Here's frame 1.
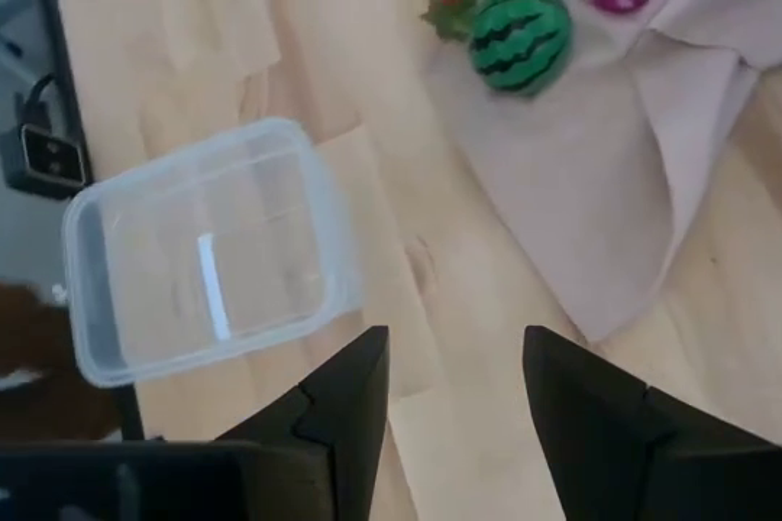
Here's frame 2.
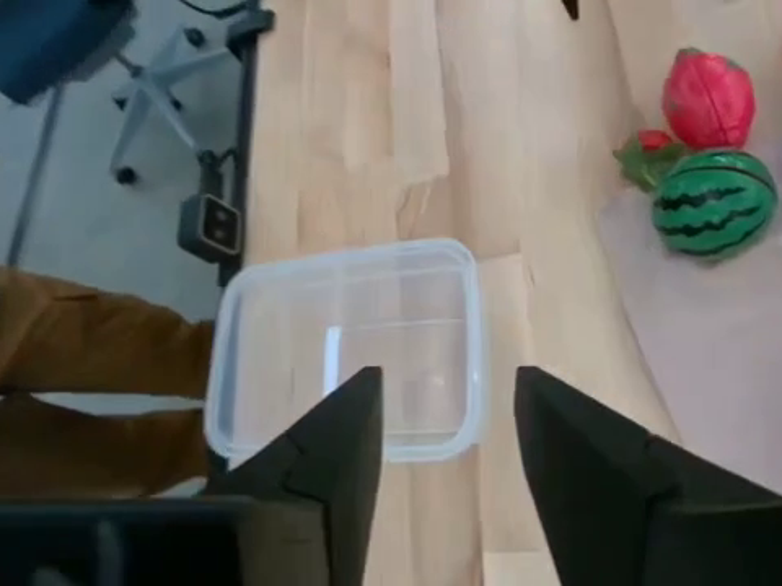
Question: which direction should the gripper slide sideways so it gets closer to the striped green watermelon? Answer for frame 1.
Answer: right

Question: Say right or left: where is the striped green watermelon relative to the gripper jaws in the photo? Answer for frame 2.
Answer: right

